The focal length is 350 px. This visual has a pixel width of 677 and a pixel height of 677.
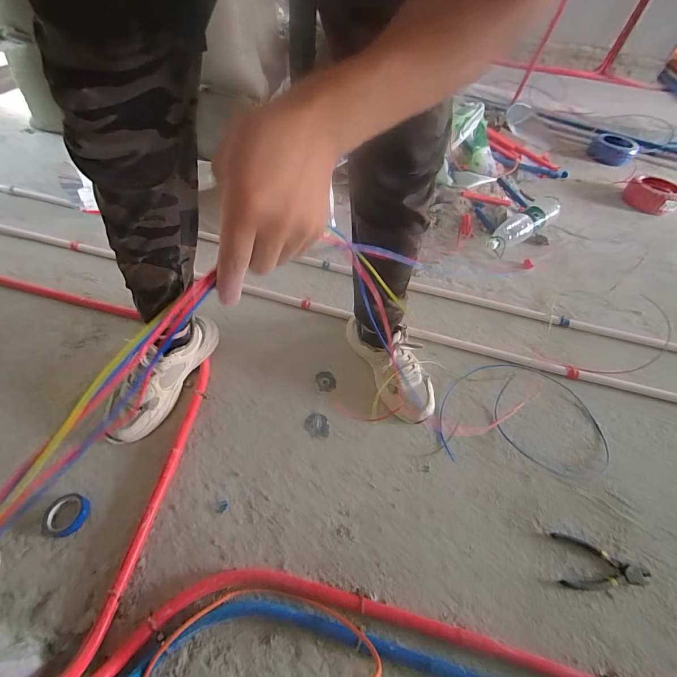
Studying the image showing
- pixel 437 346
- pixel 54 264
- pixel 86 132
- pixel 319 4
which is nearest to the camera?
pixel 319 4

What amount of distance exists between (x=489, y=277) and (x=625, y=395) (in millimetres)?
456

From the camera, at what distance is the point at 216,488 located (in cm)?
62.9

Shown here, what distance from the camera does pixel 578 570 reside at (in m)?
0.585

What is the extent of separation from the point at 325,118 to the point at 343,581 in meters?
0.626

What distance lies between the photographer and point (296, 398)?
75.5 centimetres

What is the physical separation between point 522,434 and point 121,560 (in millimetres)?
775

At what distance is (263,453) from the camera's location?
2.214 ft

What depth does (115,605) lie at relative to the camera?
508mm

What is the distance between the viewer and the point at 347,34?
1.188 ft

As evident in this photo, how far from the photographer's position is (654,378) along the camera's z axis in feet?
2.898

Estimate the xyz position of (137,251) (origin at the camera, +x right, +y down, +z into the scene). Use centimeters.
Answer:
(-30.4, -13.2, 52.5)

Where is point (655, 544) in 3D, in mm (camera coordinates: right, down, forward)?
(567, 369, 619)

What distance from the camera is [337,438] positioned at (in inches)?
27.94

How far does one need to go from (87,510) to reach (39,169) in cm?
124.1

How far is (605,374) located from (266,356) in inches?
32.68

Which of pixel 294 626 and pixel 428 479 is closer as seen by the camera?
pixel 294 626

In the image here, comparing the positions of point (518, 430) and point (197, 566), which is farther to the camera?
point (518, 430)

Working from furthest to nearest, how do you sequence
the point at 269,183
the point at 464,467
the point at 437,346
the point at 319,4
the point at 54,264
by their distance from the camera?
the point at 54,264
the point at 437,346
the point at 464,467
the point at 319,4
the point at 269,183

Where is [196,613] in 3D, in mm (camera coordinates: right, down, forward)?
(-207, 402, 506)

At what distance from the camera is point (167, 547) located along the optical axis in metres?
0.564

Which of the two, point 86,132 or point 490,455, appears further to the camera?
point 490,455

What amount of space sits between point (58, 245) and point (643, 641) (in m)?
1.539
